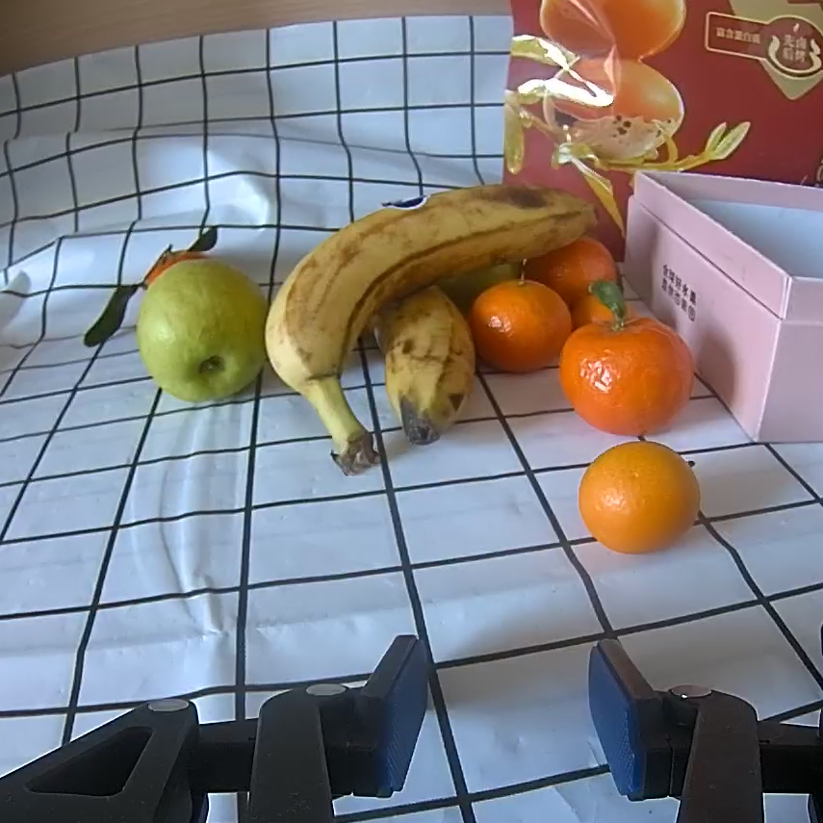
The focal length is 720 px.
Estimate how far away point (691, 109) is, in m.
0.38
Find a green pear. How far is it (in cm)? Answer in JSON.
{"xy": [199, 312], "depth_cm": 25.2}
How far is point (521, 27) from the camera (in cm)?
38.7
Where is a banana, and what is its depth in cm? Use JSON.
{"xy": [424, 333], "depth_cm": 26.5}
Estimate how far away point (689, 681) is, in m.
0.17
